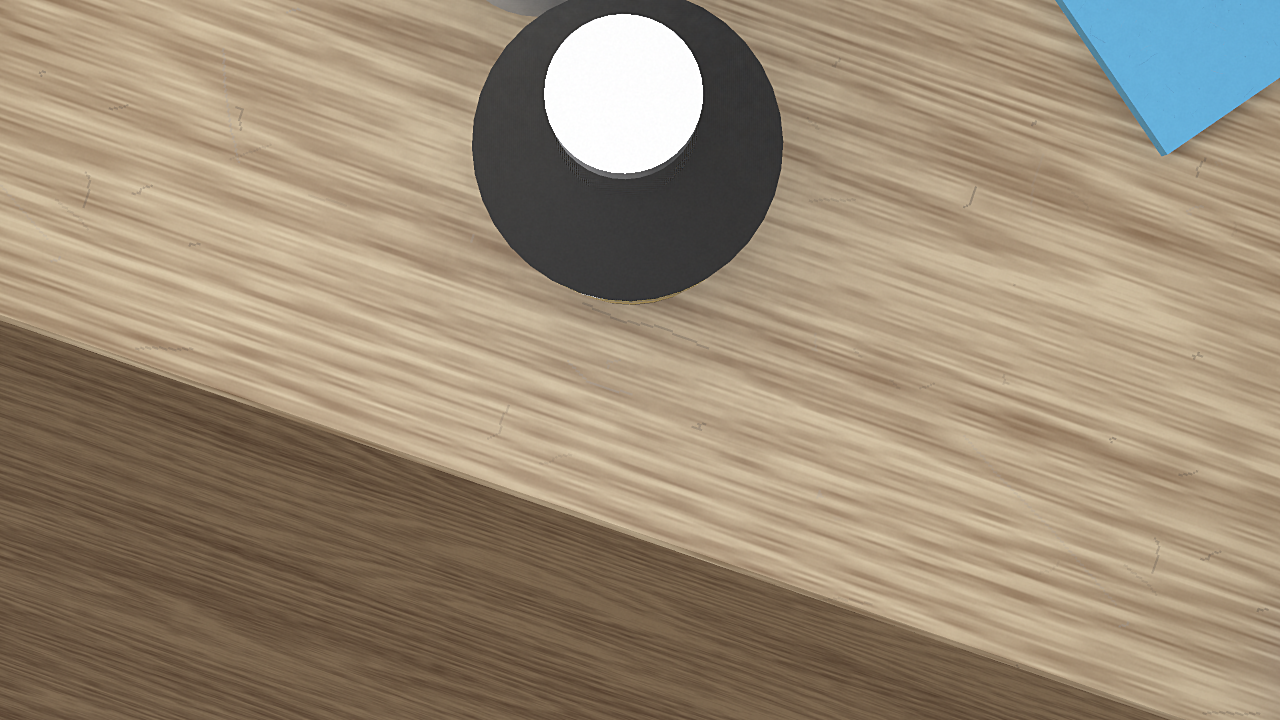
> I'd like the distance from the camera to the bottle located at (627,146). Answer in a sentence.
It's 16 inches away.
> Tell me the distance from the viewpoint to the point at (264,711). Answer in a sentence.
The point at (264,711) sits about 64 inches away.
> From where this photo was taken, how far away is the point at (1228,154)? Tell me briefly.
Somewhere near 27 inches.
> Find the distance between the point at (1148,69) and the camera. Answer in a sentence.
Its depth is about 27 inches.
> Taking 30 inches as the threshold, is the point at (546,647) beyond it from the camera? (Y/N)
Y
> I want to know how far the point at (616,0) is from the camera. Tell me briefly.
20 inches, roughly.
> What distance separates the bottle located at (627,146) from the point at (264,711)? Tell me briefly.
About 51 inches, straight-line.
